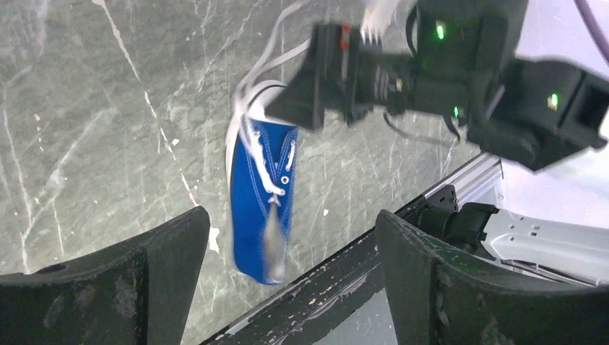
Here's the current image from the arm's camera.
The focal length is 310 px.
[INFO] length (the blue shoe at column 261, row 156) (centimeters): 26.8
